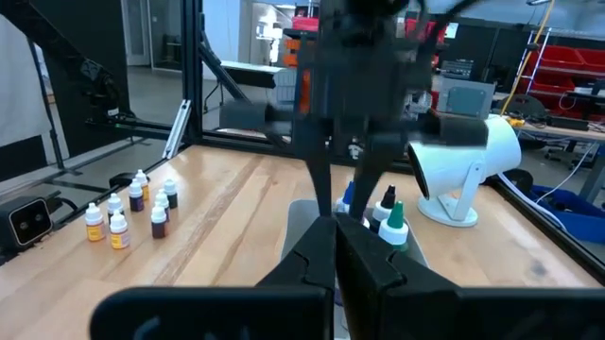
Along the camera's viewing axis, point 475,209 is 0.585 meters out.
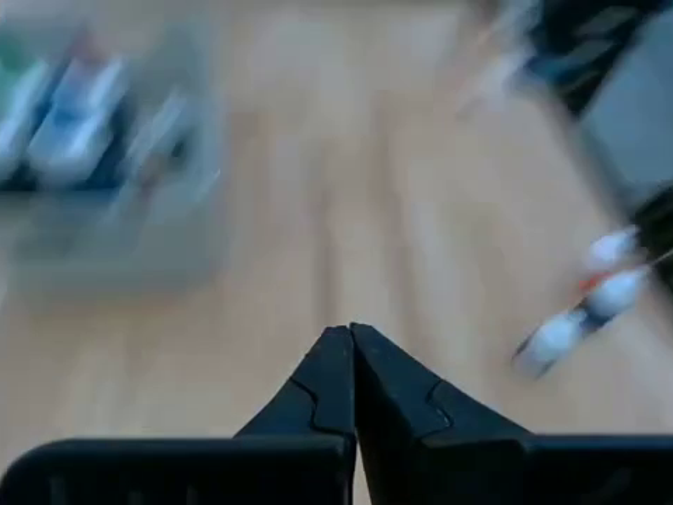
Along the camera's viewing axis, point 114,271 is 0.253 meters out.
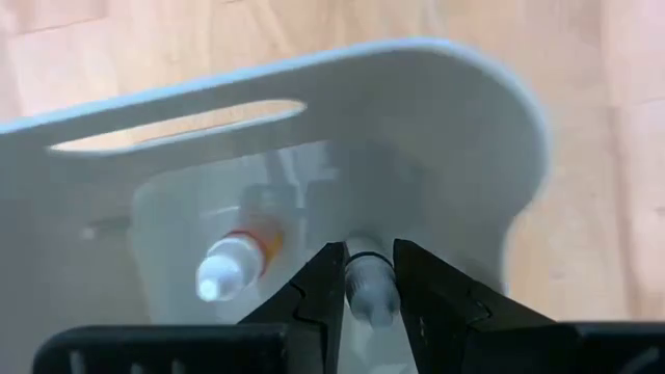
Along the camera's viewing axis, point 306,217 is 0.129 meters out.
